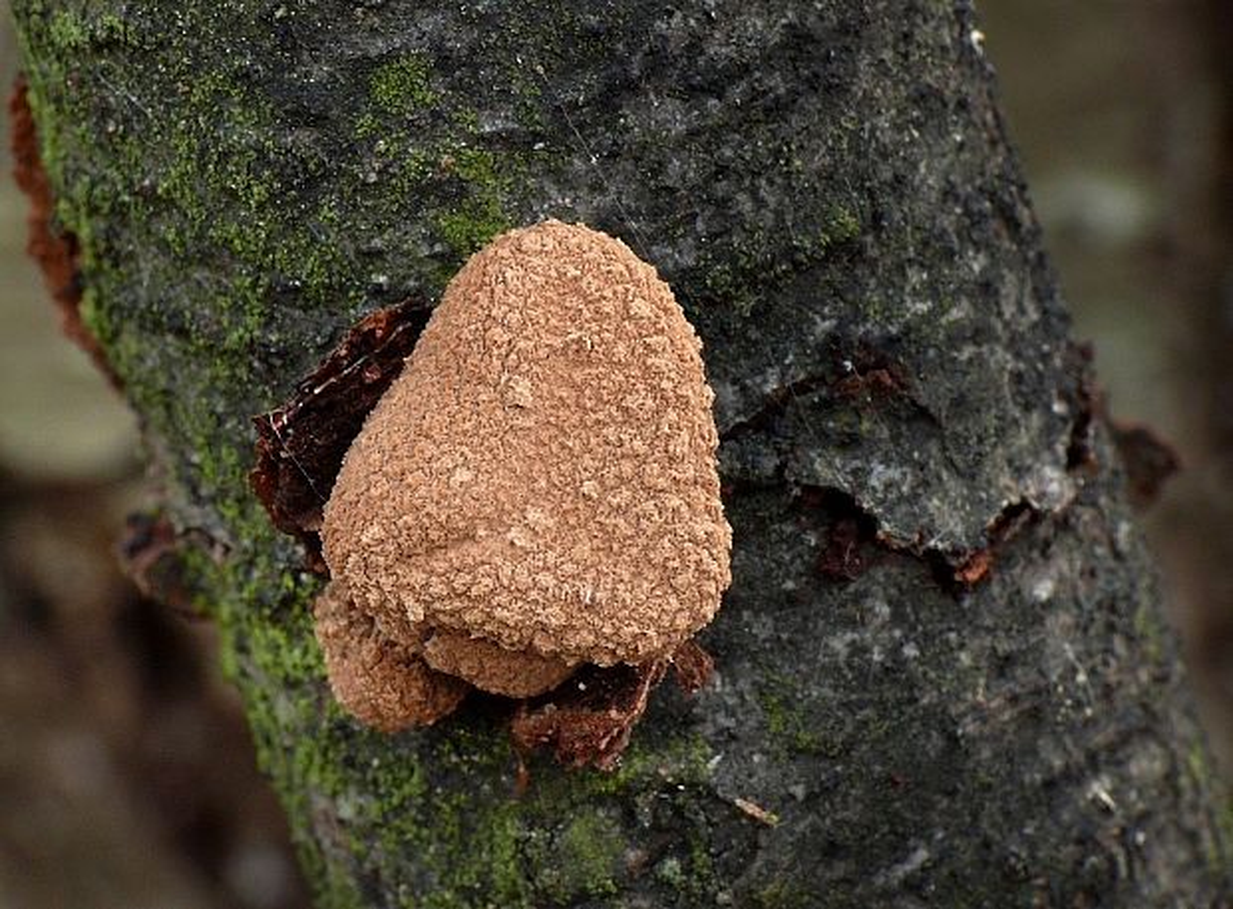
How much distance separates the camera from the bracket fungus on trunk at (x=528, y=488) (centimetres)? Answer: 6.3
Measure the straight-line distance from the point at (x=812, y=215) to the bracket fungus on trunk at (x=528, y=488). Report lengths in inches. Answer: 0.6
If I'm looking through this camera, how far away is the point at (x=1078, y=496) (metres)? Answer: 0.078
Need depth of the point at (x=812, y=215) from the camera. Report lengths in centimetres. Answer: 6.9
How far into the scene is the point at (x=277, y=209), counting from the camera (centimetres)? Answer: 6.8
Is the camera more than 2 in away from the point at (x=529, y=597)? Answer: yes
